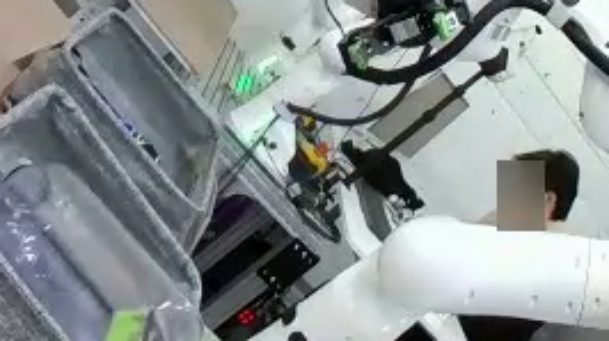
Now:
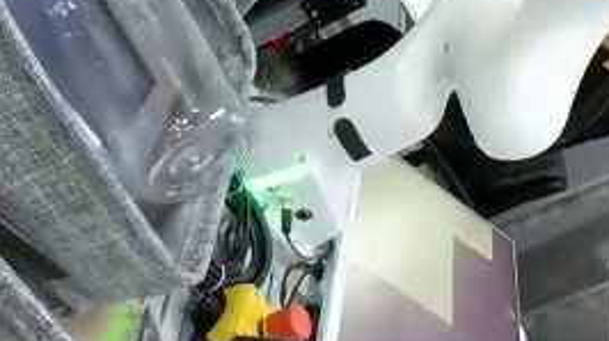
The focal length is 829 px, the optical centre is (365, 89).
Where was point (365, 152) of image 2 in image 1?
out of view
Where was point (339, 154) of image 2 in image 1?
out of view
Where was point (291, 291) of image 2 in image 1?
out of view
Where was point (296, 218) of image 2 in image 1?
out of view
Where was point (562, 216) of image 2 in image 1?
out of view
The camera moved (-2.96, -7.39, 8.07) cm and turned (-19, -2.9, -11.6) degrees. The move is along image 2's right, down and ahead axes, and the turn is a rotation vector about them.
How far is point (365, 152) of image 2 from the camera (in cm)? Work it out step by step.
Same point in image 1: out of view, so can't triangulate
Depth by eye ≈ 95.4 cm
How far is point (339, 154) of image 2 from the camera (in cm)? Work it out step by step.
Same point in image 1: out of view, so can't triangulate
Depth by eye ≈ 95.8 cm
